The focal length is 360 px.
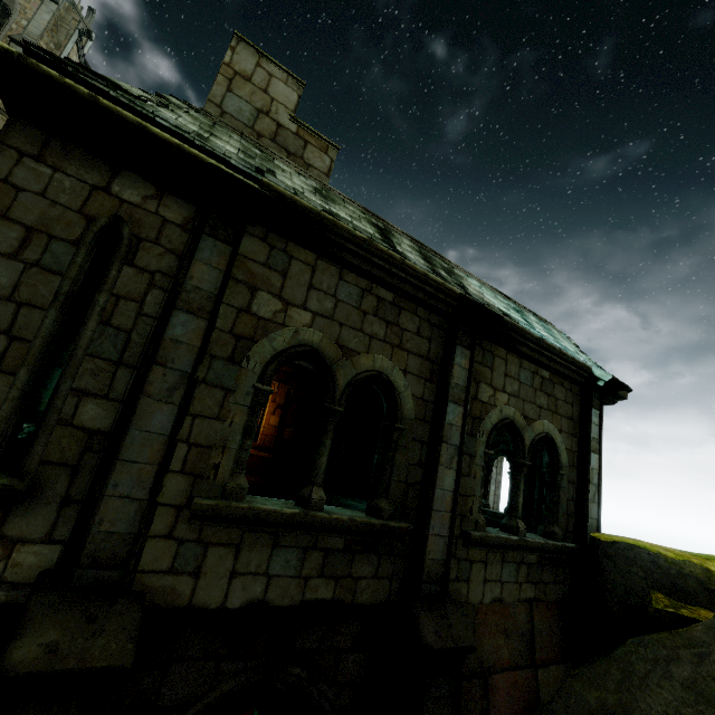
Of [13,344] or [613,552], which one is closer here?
[13,344]

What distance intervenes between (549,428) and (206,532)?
5.96 meters

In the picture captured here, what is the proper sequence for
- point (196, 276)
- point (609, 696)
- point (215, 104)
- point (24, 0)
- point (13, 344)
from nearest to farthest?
point (13, 344), point (196, 276), point (609, 696), point (215, 104), point (24, 0)

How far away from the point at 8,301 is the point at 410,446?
4.47 meters

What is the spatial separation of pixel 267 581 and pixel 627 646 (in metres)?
4.78

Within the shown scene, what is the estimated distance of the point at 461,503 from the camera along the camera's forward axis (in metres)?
5.28

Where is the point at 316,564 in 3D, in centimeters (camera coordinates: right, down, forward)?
(-46, 233, 402)

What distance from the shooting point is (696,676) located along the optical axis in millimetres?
3994

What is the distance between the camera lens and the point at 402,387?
4.96 m

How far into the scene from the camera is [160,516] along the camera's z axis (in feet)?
10.8

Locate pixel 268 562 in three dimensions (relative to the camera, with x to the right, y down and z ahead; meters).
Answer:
(-0.93, 2.15, 3.76)

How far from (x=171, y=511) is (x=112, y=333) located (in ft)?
5.80

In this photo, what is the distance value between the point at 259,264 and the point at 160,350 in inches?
55.8

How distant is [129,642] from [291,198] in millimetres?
4421

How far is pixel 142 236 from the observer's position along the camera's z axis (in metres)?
3.63

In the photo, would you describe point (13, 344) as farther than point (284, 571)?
No

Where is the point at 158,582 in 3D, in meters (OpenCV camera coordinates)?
(-1.80, 2.03, 3.23)

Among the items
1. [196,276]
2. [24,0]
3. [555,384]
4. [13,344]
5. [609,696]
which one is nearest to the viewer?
[13,344]

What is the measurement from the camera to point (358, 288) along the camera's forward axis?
4777mm

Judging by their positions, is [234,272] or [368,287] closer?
[234,272]

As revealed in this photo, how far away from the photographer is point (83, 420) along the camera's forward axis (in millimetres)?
3197

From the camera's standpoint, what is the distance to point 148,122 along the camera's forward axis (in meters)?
3.79

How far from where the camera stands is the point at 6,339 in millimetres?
3004
